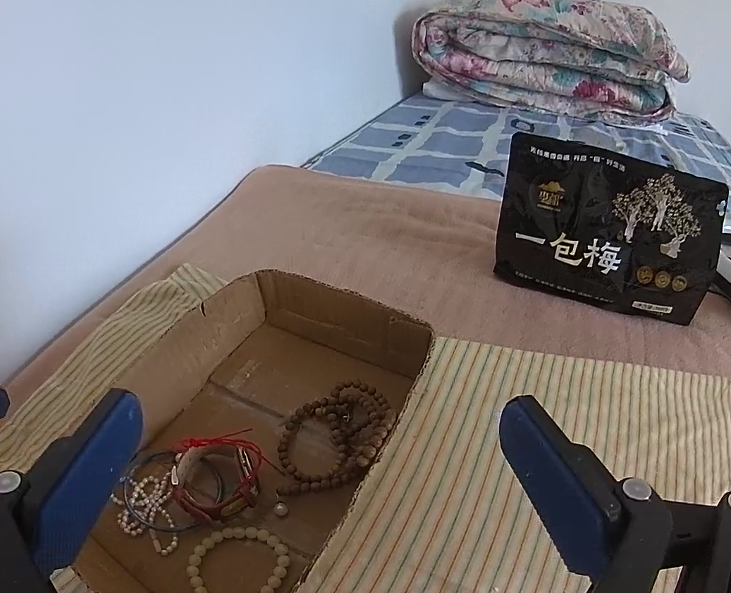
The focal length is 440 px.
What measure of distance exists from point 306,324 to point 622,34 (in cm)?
99.8

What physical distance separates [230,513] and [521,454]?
20.3cm

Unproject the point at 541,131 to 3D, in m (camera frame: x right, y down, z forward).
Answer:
(0.396, -0.353, 0.852)

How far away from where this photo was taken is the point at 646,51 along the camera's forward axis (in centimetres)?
74.3

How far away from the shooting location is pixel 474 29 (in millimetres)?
914

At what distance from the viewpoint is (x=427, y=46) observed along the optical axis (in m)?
0.973

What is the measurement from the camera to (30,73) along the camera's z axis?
0.278 metres

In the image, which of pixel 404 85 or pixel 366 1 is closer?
pixel 366 1

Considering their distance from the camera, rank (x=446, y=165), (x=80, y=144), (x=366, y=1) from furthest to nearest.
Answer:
(x=366, y=1)
(x=446, y=165)
(x=80, y=144)

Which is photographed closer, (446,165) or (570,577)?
(570,577)

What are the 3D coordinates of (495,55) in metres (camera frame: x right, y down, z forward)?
(0.347, -0.598, 0.941)

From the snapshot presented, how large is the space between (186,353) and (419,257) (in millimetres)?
269

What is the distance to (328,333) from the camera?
0.352m

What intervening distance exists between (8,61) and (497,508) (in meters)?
0.540

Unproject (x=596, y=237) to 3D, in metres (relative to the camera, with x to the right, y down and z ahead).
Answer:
(0.224, -0.052, 0.373)

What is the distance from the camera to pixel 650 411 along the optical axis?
0.951 feet

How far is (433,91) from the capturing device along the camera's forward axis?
1.062m

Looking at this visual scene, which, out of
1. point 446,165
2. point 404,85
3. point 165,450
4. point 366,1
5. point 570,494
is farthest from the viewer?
point 404,85

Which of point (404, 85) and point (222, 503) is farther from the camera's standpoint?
point (404, 85)

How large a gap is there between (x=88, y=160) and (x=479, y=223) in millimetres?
464

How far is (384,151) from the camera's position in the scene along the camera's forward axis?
30.85 inches

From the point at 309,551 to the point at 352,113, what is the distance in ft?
2.825

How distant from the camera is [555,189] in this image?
376mm
